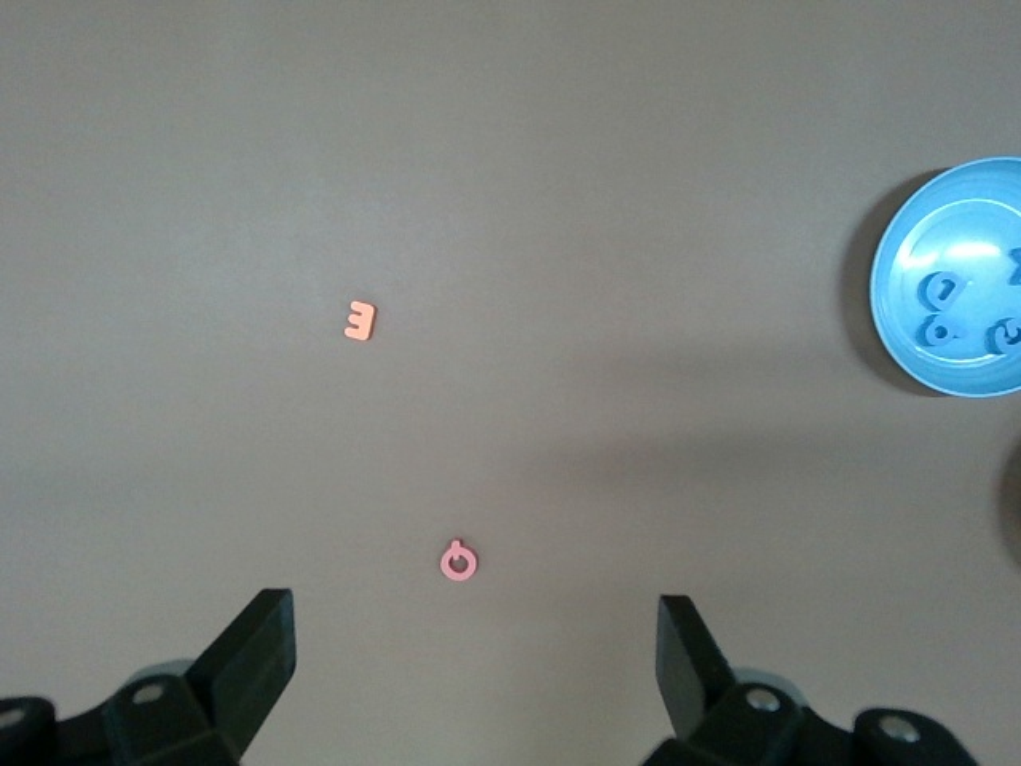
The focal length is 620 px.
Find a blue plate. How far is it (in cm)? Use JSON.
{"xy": [945, 291], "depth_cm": 53.2}
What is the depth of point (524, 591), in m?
0.581
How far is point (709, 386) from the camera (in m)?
0.552
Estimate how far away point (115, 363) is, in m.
0.552
